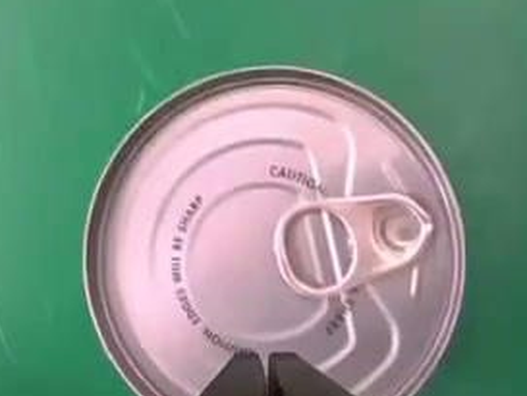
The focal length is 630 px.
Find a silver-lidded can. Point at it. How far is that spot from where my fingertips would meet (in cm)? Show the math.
Where the fingertips would meet: pixel (266, 378), depth ≈ 11.0 cm
Silver-lidded can: pixel (273, 244), depth ≈ 13.4 cm
Forward = object depth - fingertip depth = 13.4 - 11.0 = 2.4 cm
Right of the fingertips ≈ 0.4 cm
Down from the fingertips ≈ -2.4 cm
Distance = sqrt(forward^2 + right^2 + down^2) = sqrt(2.4^2 + 0.4^2 + (-2.4)^2) = 3.4 cm
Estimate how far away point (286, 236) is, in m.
0.134
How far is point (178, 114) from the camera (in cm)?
13.7
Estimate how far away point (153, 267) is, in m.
0.141
